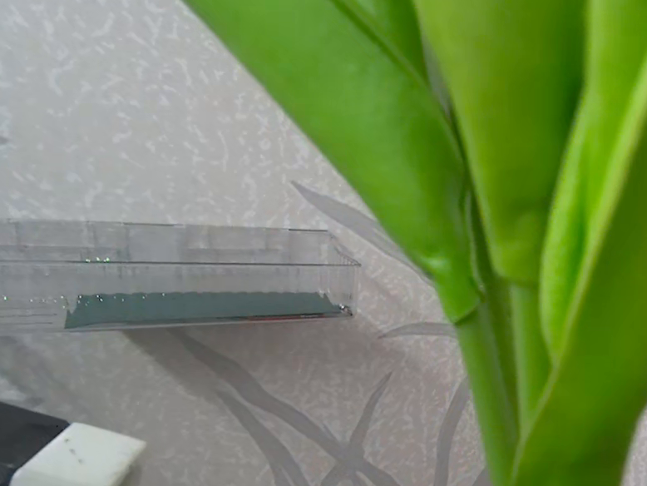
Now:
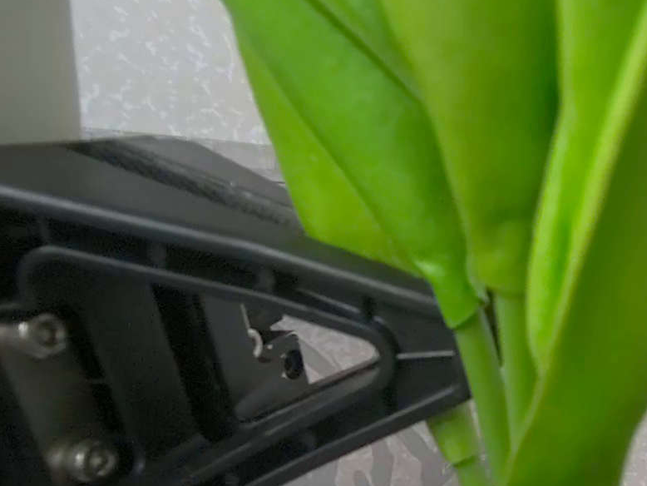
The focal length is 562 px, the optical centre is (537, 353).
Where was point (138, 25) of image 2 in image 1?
[139, 127]
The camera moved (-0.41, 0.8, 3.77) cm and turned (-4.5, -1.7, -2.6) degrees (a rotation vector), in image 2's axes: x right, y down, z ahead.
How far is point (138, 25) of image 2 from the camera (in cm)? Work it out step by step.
Match in image 1: (139, 127)
Lens distortion: small, but non-square pixels can throw off triangulation
Depth by eye ~ 50.0 cm
